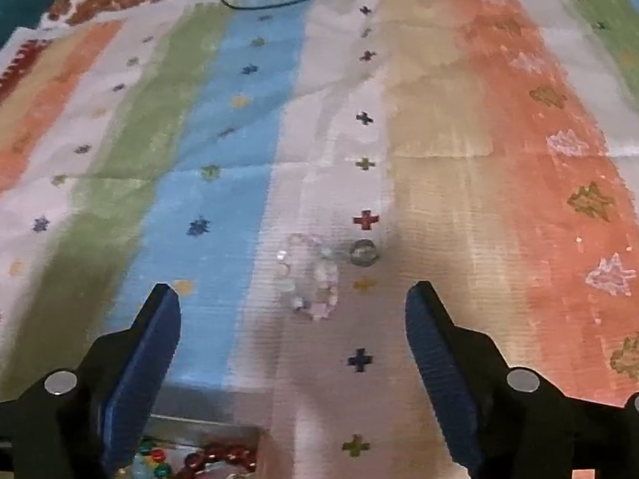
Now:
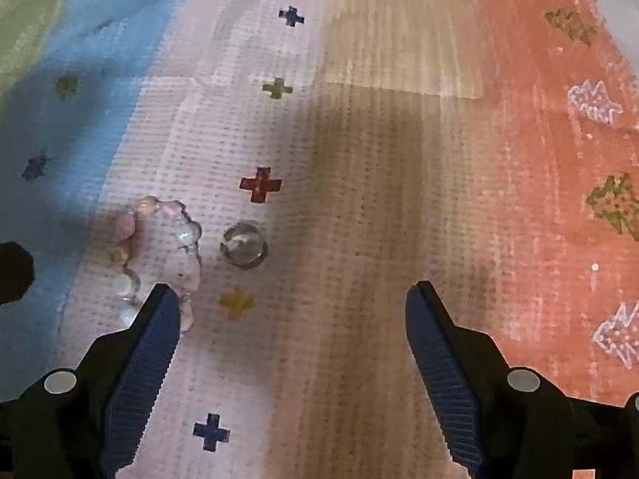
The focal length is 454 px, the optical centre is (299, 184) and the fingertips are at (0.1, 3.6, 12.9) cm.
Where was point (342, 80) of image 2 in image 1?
[405, 154]
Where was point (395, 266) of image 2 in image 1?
[456, 254]
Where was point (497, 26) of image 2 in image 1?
[498, 106]
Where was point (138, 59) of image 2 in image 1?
[264, 153]
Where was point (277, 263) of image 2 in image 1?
[385, 260]
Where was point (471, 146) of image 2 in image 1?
[490, 181]
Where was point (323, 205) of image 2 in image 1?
[407, 224]
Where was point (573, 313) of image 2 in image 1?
[570, 268]
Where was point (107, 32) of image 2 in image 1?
[234, 136]
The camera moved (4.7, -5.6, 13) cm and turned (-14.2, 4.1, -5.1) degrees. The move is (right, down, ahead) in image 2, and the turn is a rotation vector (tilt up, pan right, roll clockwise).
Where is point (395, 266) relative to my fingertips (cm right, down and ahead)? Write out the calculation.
In image 1: (456, 254)
Lens distortion: small
Corrected for the turn = (456, 254) rotated by (14.2, -4.1, 5.1) degrees = (417, 152)
Shift in y = 152 - 266 = -114 px
Pixels from centre = 152 - 184 = -32 px
Depth = (focal length * move down - pixels from centre * move ahead) / shift = (454 * (-5.6) - (-32) * 13) / (-114) = (-2542.4 - (-416)) / (-114) = -2126.4 / (-114) = 18.7 cm
Right of the camera: about 4.0 cm
Down from the camera: about 3.5 cm
From the fingertips = (right, down, depth) - fingertips = (4.0, 3.5, 18.7) - (0.1, 3.6, 12.9) = (3.9, -0.1, 5.8) cm
Between the fingers? no
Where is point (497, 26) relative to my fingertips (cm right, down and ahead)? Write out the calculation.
In image 1: (498, 106)
Lens distortion: too large to triangulate
Depth by eye: about 25.8 cm
Right of the camera: about 12.6 cm
Down from the camera: about -10.1 cm
From the fingertips = (right, down, depth) - fingertips = (12.6, -10.1, 25.8) - (0.1, 3.6, 12.9) = (12.5, -13.7, 12.9) cm
Between the fingers? no
